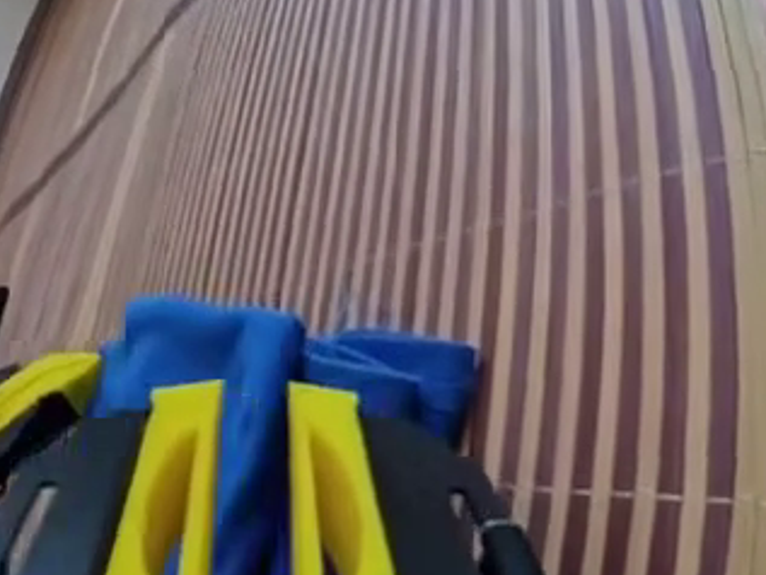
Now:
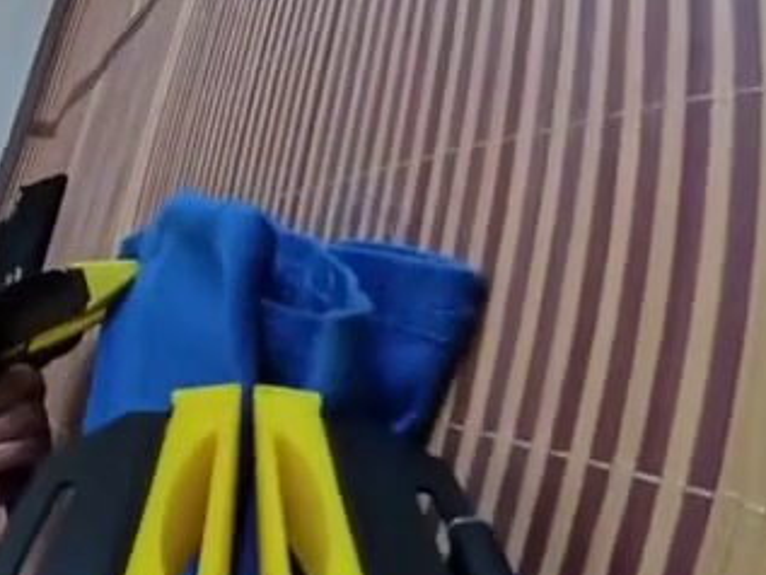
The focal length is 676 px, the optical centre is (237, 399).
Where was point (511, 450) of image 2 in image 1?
[532, 496]
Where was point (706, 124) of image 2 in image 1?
[681, 193]
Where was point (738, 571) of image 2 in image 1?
out of view
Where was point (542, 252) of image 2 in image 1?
[540, 320]
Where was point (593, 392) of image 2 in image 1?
[606, 433]
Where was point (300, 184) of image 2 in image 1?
[281, 279]
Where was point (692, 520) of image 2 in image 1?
[716, 525]
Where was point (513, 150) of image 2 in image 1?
[501, 232]
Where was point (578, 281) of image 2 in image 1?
[579, 339]
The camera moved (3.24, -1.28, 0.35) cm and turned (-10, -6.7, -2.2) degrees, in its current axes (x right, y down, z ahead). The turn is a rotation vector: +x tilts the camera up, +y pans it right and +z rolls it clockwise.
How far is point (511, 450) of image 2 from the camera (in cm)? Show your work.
Same point in image 1: (532, 496)
Lens distortion: too large to triangulate
Depth by eye ~ 17.0 cm
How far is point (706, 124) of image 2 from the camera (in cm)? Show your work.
Same point in image 1: (681, 193)
Lens distortion: too large to triangulate
Depth by eye ~ 12.7 cm
